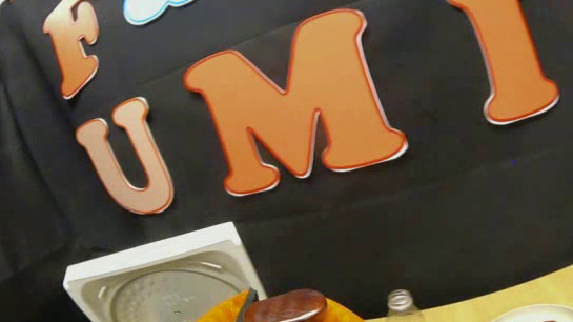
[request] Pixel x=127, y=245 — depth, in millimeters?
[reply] 938 millimeters
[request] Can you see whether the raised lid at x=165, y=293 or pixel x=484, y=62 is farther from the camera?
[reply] pixel x=484, y=62
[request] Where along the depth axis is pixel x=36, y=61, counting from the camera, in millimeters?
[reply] 826 millimeters
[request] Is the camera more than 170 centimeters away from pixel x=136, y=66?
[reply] no
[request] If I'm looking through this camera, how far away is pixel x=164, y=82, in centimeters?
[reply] 68.4 centimeters
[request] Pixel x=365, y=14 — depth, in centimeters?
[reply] 54.7 centimeters
